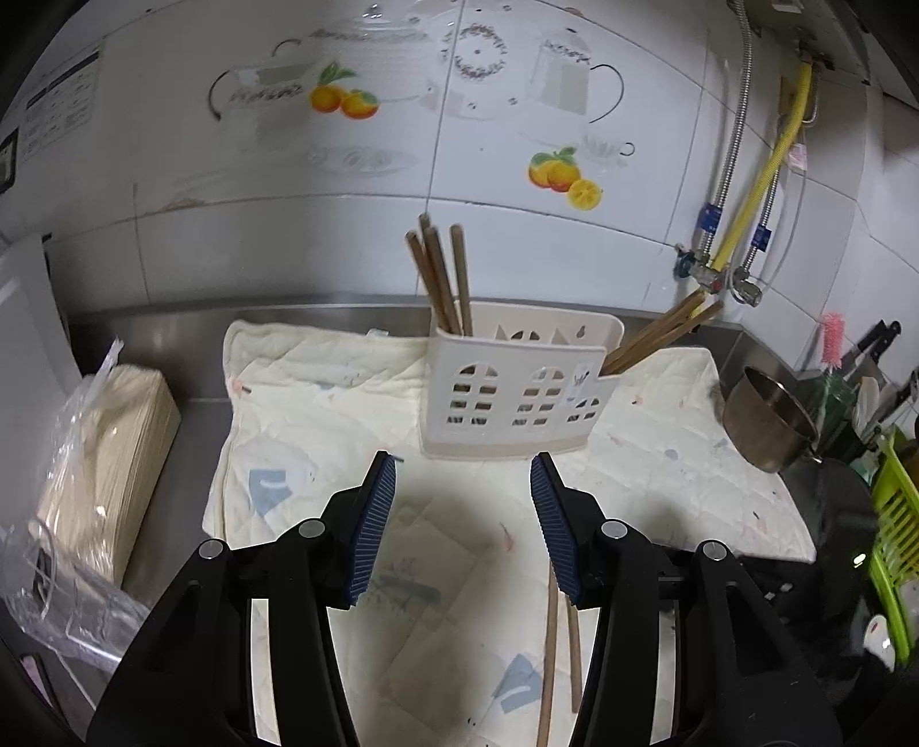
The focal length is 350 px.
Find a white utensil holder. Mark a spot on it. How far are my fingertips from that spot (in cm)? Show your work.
Where the fingertips would meet: at (462, 463), depth ≈ 13.1 cm
White utensil holder: at (515, 390), depth ≈ 30.1 cm
Ahead = object depth - fingertip depth = 30.1 - 13.1 = 17.0 cm
Right of the fingertips ≈ 4.5 cm
Down from the fingertips ≈ -1.8 cm
Distance = √(ahead² + right² + down²) = √(17.0² + 4.5² + (-1.8)²) = 17.7 cm
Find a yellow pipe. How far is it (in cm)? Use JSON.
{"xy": [735, 239], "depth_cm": 40.0}
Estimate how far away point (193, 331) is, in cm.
30.0
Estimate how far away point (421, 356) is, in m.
0.370
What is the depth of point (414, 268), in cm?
36.3
